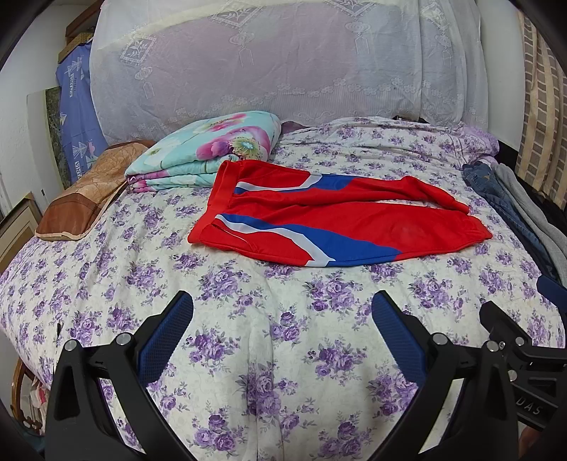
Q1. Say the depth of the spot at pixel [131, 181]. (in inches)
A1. ~22.1 inches.

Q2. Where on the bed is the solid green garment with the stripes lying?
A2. The striped garment is red, not green.

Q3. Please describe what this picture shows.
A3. A red garment with blue and white stripes lies on a bed with a purple floral cover, near a brown pillow and a folded turquoise quilt, with black gripper jaws in the foreground.

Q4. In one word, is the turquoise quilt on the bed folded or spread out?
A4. Folded

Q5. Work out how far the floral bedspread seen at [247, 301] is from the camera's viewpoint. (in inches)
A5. ~10.4 inches.

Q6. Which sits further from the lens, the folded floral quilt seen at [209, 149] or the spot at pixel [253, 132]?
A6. The spot at pixel [253, 132].

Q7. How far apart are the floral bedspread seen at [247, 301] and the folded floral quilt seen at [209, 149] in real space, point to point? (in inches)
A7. ~15.7 inches.

